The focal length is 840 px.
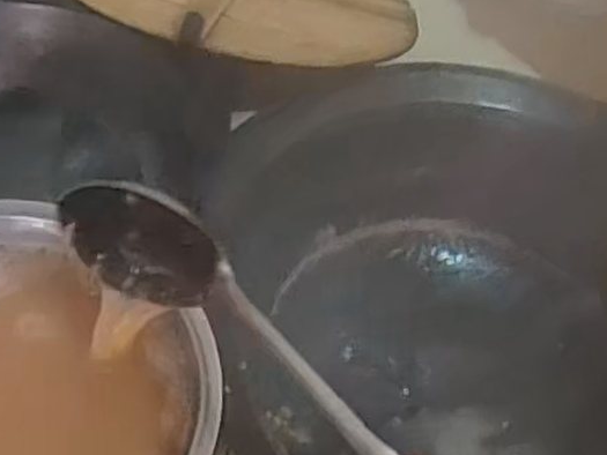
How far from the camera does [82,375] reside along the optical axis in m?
0.578

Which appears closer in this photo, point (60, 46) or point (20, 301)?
point (20, 301)

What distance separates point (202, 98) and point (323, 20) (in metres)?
0.143

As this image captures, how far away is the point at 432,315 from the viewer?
3.199 feet

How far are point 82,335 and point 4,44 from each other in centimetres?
45.2

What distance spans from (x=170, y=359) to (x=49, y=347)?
8.5 centimetres

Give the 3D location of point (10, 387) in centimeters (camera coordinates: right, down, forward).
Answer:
(-20.1, 11.0, 56.3)

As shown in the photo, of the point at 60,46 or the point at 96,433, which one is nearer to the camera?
the point at 96,433

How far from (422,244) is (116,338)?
19.64 inches

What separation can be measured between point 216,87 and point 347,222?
22.4 cm

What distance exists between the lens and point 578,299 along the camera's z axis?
930 mm

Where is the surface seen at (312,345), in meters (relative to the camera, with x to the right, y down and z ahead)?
(0.008, 0.120, 0.857)

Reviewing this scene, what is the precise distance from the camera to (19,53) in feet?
2.964

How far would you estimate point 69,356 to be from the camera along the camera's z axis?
57.8 cm

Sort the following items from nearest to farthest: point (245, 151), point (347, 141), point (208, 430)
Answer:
point (208, 430) → point (245, 151) → point (347, 141)

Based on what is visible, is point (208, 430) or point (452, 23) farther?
point (452, 23)

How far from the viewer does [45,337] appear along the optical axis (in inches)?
22.60

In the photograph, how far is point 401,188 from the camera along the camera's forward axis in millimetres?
932

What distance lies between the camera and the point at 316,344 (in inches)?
33.73

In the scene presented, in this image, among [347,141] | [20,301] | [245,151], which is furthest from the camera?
[347,141]

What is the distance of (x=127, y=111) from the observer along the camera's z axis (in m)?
0.867

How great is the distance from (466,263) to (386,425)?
0.709ft

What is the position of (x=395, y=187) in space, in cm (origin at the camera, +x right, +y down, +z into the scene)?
(10.0, -4.4, 92.9)
